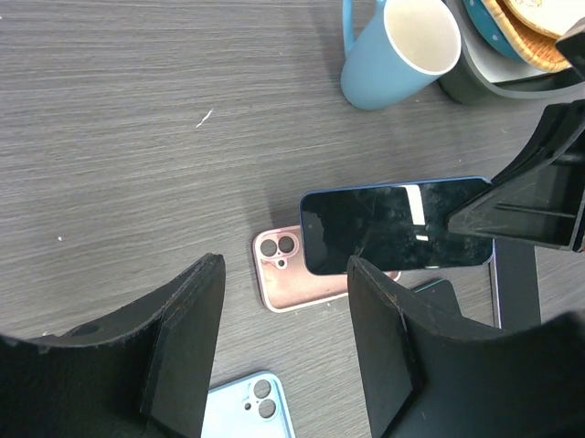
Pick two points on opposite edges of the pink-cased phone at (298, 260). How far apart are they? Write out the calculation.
Physical span ≈ 7.7 cm
Endpoints: (291, 226), (307, 305)
Apparent span = √((307 - 291)² + (305 - 226)²) = 81 px
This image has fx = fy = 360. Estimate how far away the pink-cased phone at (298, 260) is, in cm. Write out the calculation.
Distance = focal length × physical span / apparent span = 360 × 7.7 / 81 = 34.2 cm
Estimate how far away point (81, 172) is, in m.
0.292
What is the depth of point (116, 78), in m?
0.312
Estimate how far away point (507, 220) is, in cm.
25.7
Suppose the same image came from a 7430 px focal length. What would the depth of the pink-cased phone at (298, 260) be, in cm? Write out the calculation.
Distance = focal length × physical span / apparent span = 7430 × 7.7 / 81 = 706.3 cm
